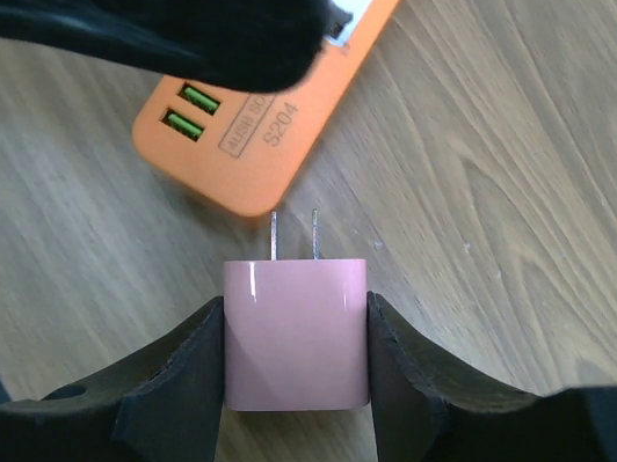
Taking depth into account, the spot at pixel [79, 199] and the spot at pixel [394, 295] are 11 cm apart.
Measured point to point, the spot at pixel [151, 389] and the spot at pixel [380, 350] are 5 cm apart.
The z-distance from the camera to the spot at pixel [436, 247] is 17 cm.
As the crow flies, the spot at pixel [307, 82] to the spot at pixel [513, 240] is 10 cm.
